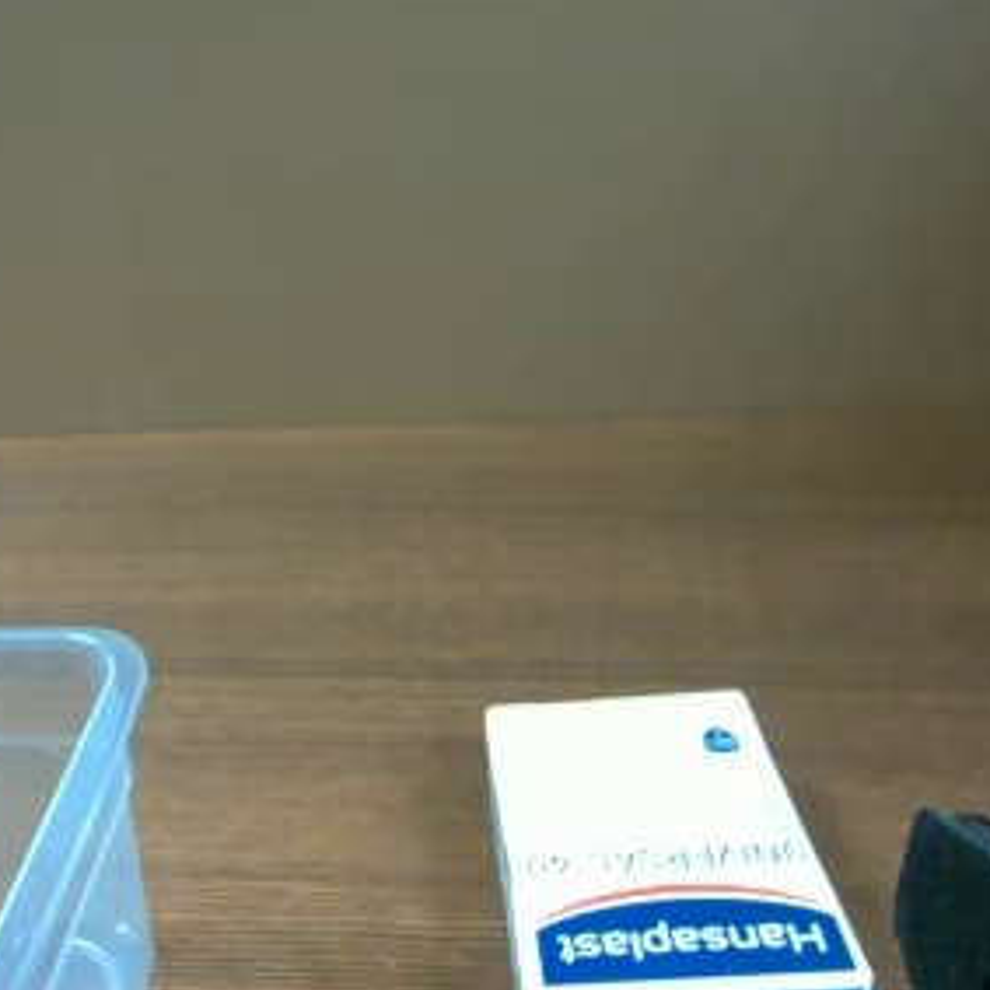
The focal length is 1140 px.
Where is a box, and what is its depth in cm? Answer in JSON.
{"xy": [680, 925], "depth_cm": 27.3}
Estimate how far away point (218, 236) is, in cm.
59.6
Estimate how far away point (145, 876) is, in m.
0.346
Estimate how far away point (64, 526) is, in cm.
55.6
